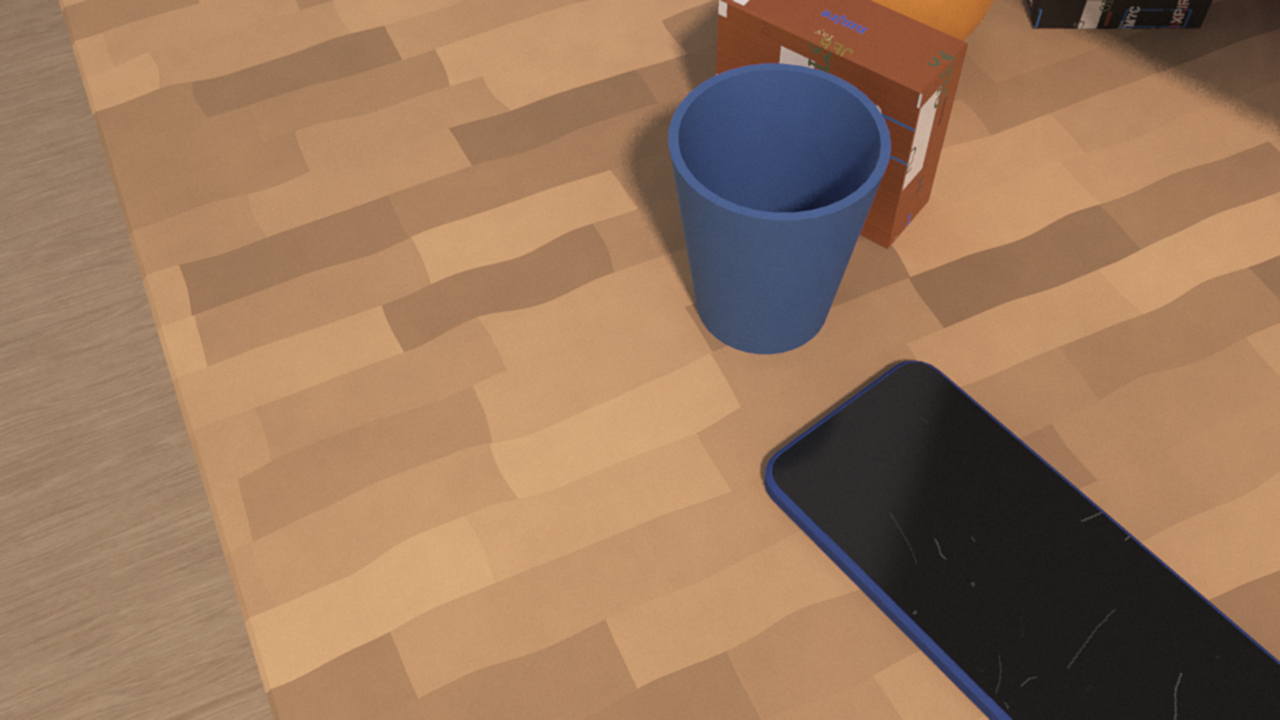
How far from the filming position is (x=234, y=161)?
0.49 m

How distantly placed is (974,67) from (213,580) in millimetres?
1138

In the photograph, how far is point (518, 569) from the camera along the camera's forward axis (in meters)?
0.38

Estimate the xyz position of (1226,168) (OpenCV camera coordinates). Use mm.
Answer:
(224, -73, 475)

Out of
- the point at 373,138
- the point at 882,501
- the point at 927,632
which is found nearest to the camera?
the point at 927,632

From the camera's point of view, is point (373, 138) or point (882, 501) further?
point (373, 138)

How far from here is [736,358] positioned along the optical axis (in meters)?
0.43

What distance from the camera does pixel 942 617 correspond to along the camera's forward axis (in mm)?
361

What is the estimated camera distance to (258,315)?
1.448ft

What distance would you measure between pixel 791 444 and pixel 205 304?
0.704 feet

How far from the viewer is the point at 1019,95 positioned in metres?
0.50

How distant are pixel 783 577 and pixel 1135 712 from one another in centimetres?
10.4

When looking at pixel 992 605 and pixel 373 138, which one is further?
pixel 373 138

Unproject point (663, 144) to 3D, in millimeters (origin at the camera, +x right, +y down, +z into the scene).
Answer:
(9, -85, 488)

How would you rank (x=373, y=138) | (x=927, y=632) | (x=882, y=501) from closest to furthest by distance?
(x=927, y=632), (x=882, y=501), (x=373, y=138)

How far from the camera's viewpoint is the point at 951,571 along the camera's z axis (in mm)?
370

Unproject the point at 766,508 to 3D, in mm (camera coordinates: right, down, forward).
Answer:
(40, 47, 393)

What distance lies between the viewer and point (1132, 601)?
1.192ft

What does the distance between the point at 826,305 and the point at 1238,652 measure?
0.16 metres

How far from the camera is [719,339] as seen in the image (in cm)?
43.1

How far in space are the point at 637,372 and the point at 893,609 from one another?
0.388 ft

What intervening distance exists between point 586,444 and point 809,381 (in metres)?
0.08
